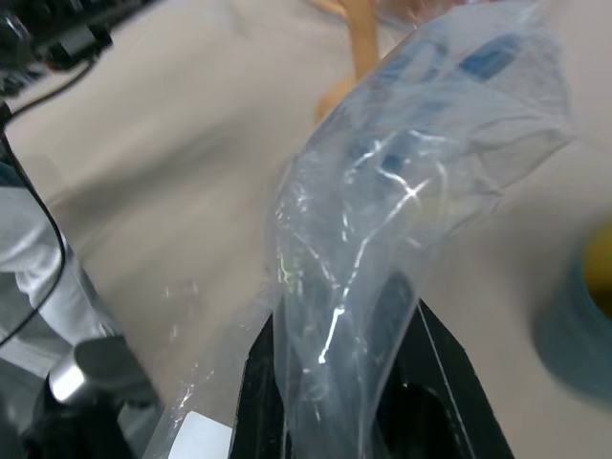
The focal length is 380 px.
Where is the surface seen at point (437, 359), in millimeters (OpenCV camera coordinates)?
(24, 23, 67)

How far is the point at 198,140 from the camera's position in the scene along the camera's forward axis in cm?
42.5

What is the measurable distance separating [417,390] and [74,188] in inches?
18.85

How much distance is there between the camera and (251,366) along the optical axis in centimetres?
6.8

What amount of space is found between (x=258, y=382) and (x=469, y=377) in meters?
0.036

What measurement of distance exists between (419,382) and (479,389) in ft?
0.034

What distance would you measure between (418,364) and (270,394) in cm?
2.6

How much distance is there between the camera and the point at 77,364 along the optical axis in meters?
0.351

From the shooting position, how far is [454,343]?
0.231 ft

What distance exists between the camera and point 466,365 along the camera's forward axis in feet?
0.218

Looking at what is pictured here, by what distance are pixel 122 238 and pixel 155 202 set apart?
4.8 centimetres

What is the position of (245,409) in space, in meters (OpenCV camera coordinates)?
(-0.009, 0.030, 0.062)

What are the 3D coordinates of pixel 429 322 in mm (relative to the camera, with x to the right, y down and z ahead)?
(25, 18, 74)

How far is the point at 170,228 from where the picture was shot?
0.363 metres

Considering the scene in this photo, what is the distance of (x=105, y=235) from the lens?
0.382 m

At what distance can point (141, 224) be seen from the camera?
0.376 metres

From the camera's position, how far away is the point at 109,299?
0.337 metres
